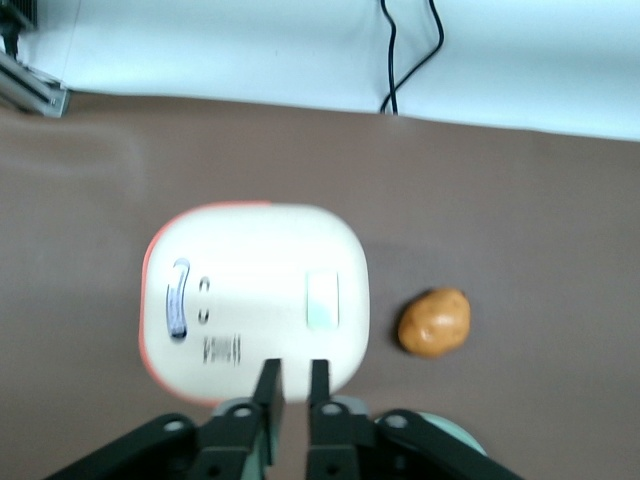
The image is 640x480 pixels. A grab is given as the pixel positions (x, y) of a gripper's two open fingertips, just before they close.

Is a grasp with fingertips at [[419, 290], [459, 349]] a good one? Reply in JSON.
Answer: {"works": true}

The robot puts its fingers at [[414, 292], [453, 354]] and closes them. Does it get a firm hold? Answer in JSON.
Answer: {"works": true}

